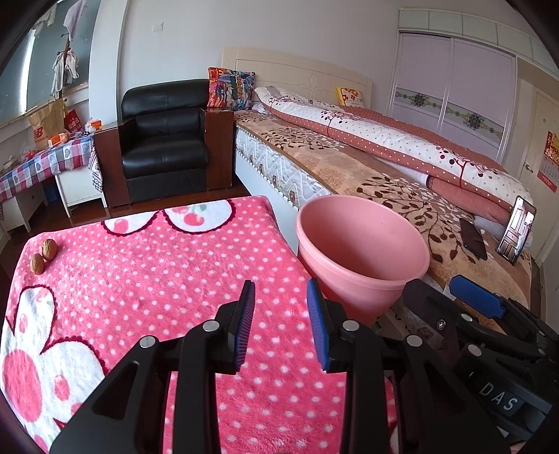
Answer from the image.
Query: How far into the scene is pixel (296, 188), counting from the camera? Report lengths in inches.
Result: Estimated at 29.8 inches.
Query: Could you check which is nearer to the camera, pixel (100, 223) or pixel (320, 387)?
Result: Pixel (320, 387) is closest.
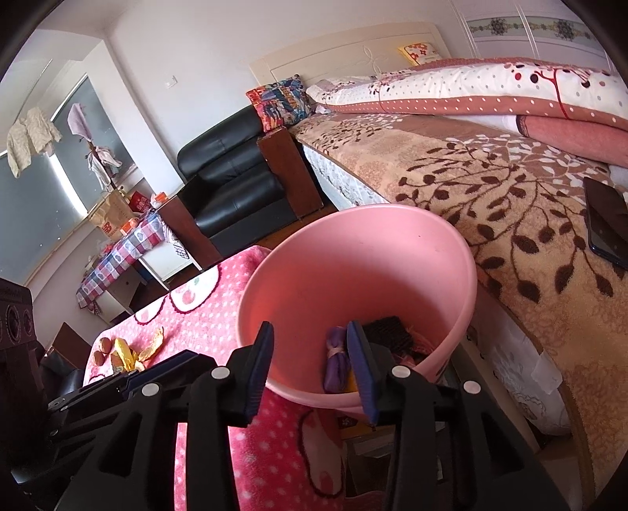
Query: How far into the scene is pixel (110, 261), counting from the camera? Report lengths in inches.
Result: Estimated at 52.3 inches.
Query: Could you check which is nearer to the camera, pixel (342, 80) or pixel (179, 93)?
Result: Pixel (342, 80) is closest.
